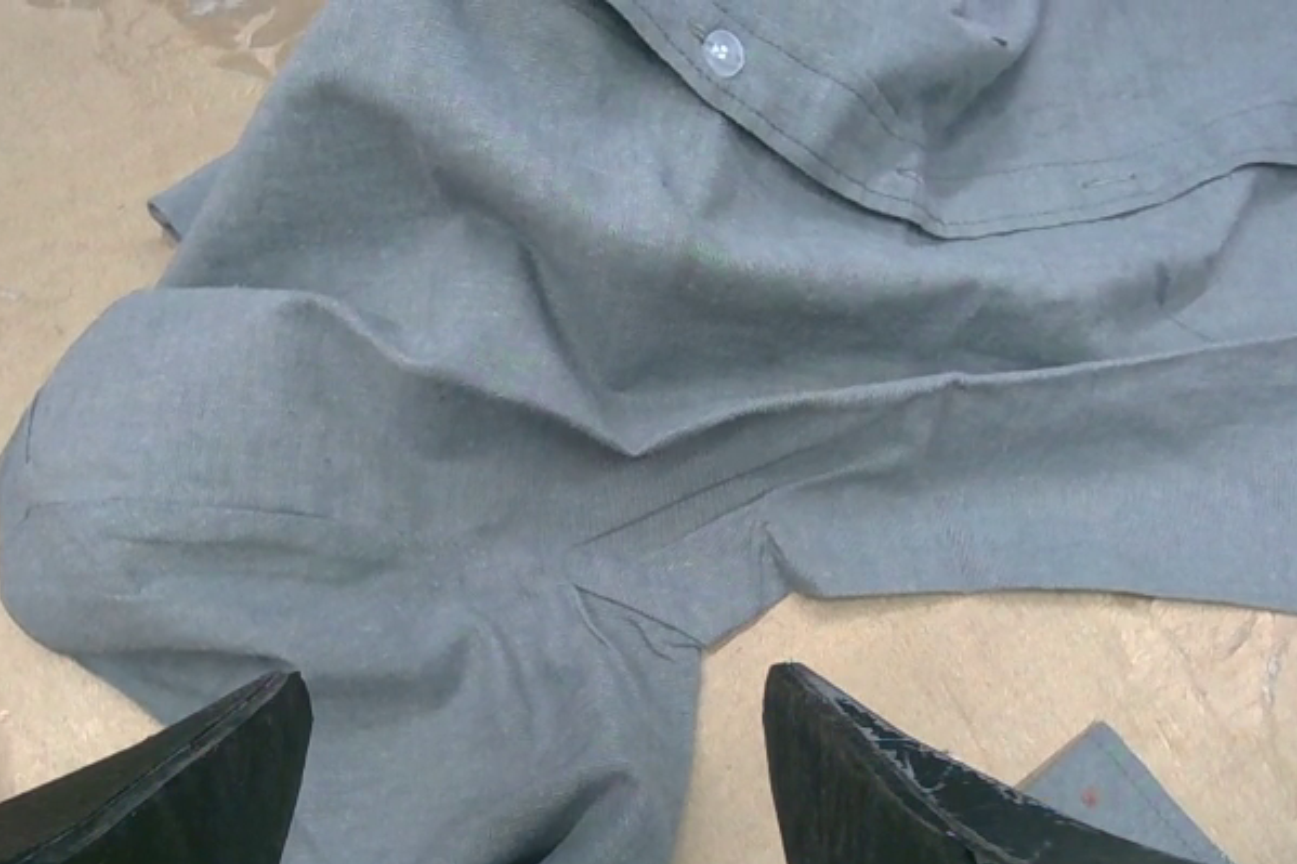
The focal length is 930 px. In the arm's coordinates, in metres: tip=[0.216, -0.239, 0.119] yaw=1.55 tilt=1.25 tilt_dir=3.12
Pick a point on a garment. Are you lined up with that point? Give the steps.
Garment: pixel (689, 308)
Going straight down, the gripper lands at: (543, 767)
Error right in the image: about 0.035 m
Error up in the image: about 0.109 m
Image right, in the arm's axes = (cos(yaw), sin(yaw)) = (cos(1.55), sin(1.55)) = (0.021, 1.000)
Image up, in the arm's axes = (-sin(yaw), cos(yaw)) = (-1.000, 0.021)
Move = error right * image right + error up * image up = 0.035 * (0.021, 1.000) + 0.109 * (-1.000, 0.021) = (-0.108, 0.037) m
Target = tip + move = (0.216, -0.239) + (-0.108, 0.037) = (0.108, -0.202) m
Length of the move = sqrt((-0.108)^2 + 0.037^2) = 0.114 m
Lined up (within 0.02 m)? 0.114 >= 0.02, so no
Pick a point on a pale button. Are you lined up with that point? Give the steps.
Pale button: pixel (715, 48)
Going straight down, the gripper lands at: (543, 767)
Error right in the image: about 0.040 m
Error up in the image: about 0.169 m
Image right, in the arm's axes = (cos(yaw), sin(yaw)) = (cos(1.55), sin(1.55)) = (0.021, 1.000)
Image up, in the arm's axes = (-sin(yaw), cos(yaw)) = (-1.000, 0.021)
Move = error right * image right + error up * image up = 0.040 * (0.021, 1.000) + 0.169 * (-1.000, 0.021) = (-0.168, 0.044) m
Target = tip + move = (0.216, -0.239) + (-0.168, 0.044) = (0.048, -0.195) m
Length of the move = sqrt((-0.168)^2 + 0.044^2) = 0.174 m
Lined up (within 0.02 m)? 0.174 >= 0.02, so no
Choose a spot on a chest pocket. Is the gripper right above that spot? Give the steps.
Chest pocket: pixel (994, 118)
Going straight down, the gripper lands at: (543, 767)
Error right in the image: about 0.150 m
Error up in the image: about 0.221 m
Image right, in the arm's axes = (cos(yaw), sin(yaw)) = (cos(1.55), sin(1.55)) = (0.021, 1.000)
Image up, in the arm's axes = (-sin(yaw), cos(yaw)) = (-1.000, 0.021)
Move = error right * image right + error up * image up = 0.150 * (0.021, 1.000) + 0.221 * (-1.000, 0.021) = (-0.218, 0.155) m
Target = tip + move = (0.216, -0.239) + (-0.218, 0.155) = (-0.002, -0.084) m
Length of the move = sqrt((-0.218)^2 + 0.155^2) = 0.267 m
Lined up (within 0.02 m)? 0.267 >= 0.02, so no
